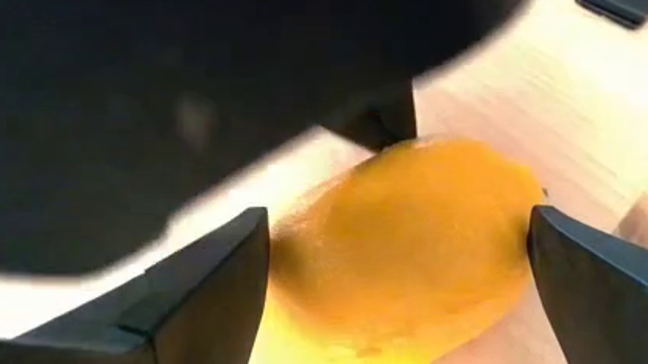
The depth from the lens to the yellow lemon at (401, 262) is 105 millimeters.
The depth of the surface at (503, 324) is 122 millimeters.
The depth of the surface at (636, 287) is 72 millimeters.
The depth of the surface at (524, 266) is 109 millimeters.
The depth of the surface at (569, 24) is 154 millimeters.
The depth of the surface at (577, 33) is 152 millimeters.
